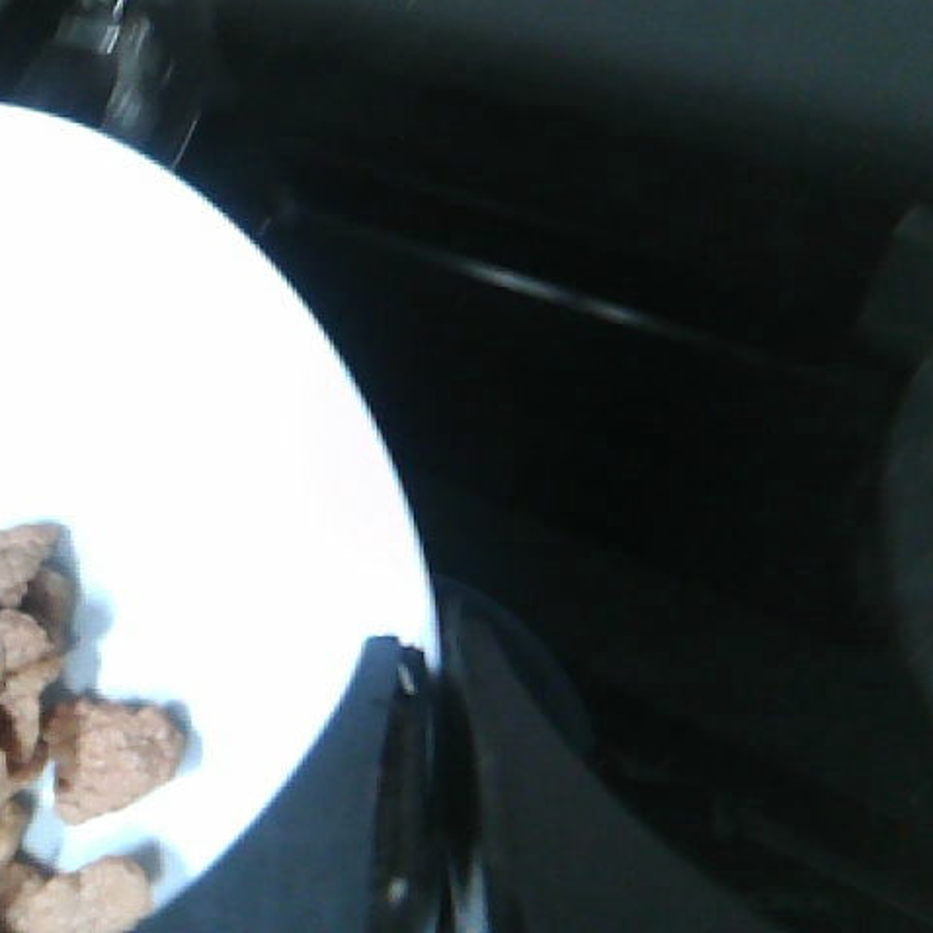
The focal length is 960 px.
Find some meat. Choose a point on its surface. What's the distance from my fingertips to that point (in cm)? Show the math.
Where the fingertips would meet: pixel (438, 705), depth ≈ 11.7 cm
Meat: pixel (114, 752), depth ≈ 13.5 cm
Ahead = object depth − fingertip depth = 13.5 − 11.7 = 1.8 cm
Right of the fingertips ≈ -4.5 cm
Down from the fingertips ≈ 1.1 cm
Straight-line distance = √(ahead² + right² + down²) = √(1.8² + (-4.5)² + 1.1²) = 5.0 cm
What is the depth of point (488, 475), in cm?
28.2
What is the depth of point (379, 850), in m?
0.071
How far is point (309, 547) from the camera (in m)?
0.125
